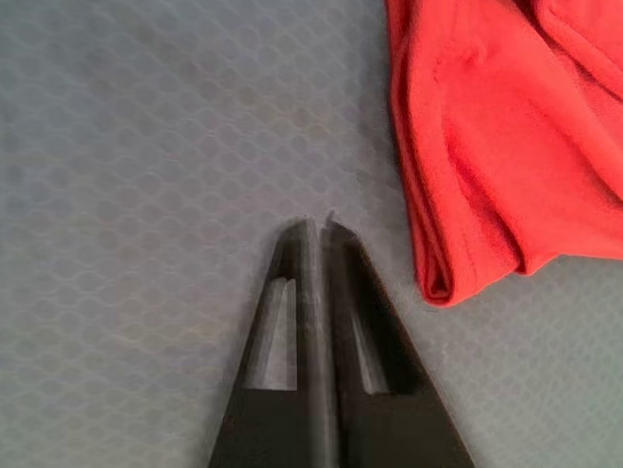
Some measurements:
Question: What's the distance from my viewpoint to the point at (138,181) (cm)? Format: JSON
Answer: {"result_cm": 16}

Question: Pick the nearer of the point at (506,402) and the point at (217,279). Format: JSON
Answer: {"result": "point at (217,279)"}

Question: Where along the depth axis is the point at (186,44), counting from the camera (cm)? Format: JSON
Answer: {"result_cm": 16}

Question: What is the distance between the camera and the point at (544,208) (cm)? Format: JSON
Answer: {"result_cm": 21}

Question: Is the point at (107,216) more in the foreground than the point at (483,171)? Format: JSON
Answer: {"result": true}

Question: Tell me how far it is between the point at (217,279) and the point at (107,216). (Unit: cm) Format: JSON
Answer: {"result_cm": 4}

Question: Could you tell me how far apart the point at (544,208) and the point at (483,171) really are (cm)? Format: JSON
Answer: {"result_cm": 4}

